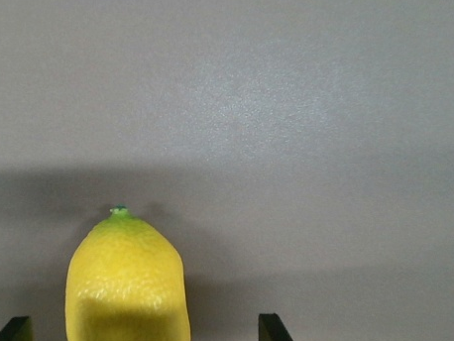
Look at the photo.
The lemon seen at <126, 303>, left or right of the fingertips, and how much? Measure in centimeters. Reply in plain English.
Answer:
Roughly 0.9 centimeters to the left.
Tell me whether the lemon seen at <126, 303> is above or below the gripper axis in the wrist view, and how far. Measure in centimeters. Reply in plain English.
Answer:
Should be 0.6 centimeters up.
